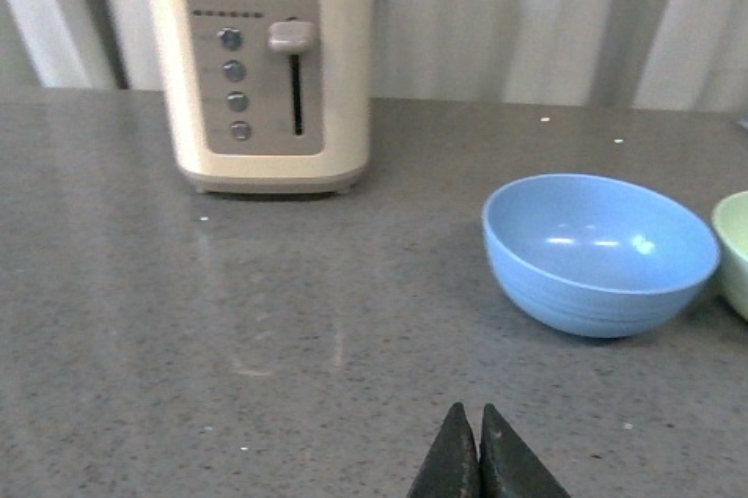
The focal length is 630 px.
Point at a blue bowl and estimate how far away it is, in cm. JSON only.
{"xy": [602, 258], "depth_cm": 42.1}
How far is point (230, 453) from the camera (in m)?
0.29
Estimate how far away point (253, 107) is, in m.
0.44
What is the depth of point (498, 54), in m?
0.69
